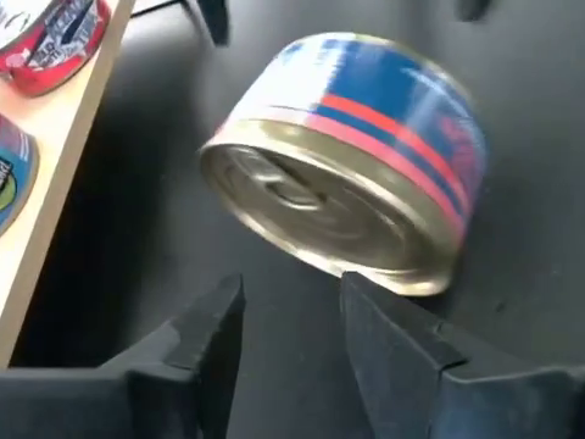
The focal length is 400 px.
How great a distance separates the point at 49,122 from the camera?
0.676 ft

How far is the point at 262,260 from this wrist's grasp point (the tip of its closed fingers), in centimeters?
6.8

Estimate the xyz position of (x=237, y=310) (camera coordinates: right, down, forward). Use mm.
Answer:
(-12, 20, 84)

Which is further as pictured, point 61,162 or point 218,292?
point 61,162

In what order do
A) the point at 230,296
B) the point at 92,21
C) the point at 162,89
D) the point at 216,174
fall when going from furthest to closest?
the point at 162,89, the point at 92,21, the point at 216,174, the point at 230,296

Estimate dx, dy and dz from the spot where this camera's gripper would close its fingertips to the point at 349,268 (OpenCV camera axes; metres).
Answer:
(0.016, -0.005, 0.016)

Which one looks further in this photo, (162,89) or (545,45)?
(162,89)

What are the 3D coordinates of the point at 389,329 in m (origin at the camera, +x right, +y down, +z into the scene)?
(0.018, 0.021, 0.077)

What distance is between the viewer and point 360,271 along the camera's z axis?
124 mm

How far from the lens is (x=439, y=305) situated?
0.472ft

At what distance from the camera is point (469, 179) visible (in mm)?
101

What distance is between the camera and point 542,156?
15.4 cm

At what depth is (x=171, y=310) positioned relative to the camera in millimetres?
181

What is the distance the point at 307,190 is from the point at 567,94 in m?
0.125

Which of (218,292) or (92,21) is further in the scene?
(92,21)

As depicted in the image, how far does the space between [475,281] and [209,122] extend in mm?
159

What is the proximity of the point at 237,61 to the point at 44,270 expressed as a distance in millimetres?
170

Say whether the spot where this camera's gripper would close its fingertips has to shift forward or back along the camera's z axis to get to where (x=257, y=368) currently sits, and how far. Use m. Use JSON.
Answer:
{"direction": "forward", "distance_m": 0.046}

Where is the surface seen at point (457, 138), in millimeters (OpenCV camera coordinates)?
(39, -19, 96)

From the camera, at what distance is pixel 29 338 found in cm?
20.4

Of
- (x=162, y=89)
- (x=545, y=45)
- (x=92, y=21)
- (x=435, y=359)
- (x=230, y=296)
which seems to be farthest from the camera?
(x=162, y=89)

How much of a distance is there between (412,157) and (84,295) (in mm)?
188

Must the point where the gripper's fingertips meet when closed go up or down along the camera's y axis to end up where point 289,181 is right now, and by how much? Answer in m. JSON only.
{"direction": "up", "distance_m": 0.030}

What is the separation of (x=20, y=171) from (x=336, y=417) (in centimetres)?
18.0

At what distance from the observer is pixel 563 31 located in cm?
17.2

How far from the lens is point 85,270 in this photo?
0.692 feet

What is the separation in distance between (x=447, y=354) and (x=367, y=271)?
0.057m
